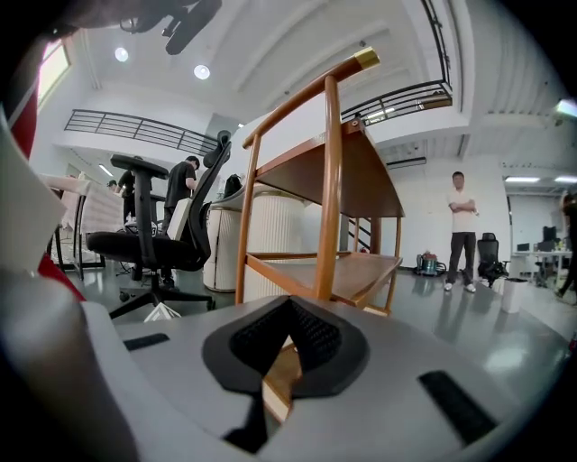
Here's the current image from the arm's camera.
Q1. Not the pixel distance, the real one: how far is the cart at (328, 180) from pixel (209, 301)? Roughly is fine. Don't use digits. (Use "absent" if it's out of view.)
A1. Nine hundred sixty-four millimetres

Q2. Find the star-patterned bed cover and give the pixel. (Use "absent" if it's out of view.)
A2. absent

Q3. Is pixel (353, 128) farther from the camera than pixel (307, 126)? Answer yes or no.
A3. No

